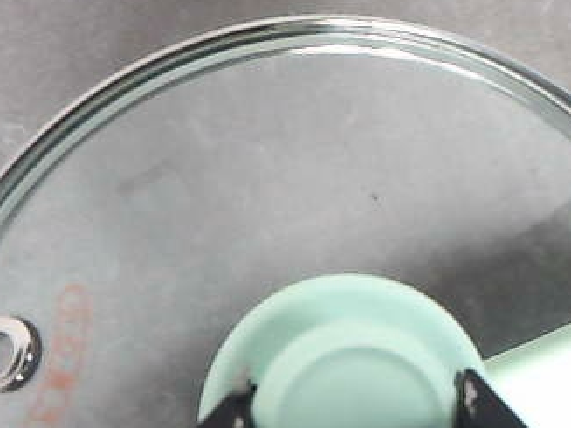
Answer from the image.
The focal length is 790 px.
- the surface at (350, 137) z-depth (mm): 368
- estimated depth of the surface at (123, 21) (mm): 383
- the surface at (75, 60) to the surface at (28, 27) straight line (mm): 27
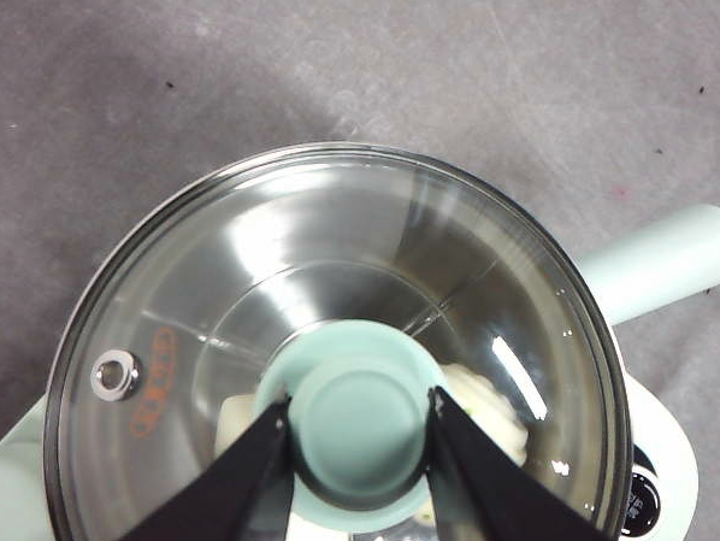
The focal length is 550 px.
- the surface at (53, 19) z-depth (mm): 313
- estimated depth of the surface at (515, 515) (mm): 74
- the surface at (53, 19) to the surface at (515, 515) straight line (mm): 355
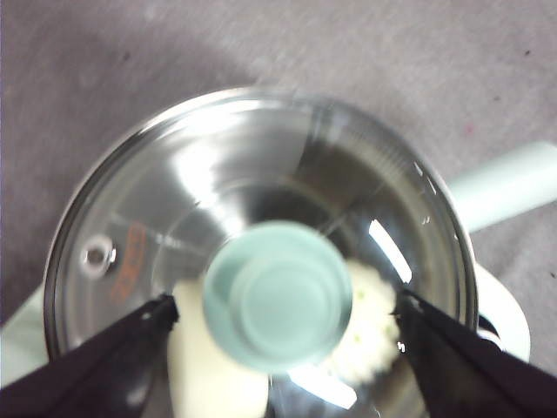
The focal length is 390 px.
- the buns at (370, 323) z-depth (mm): 173
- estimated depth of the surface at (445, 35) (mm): 328
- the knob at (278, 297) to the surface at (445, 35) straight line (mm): 310
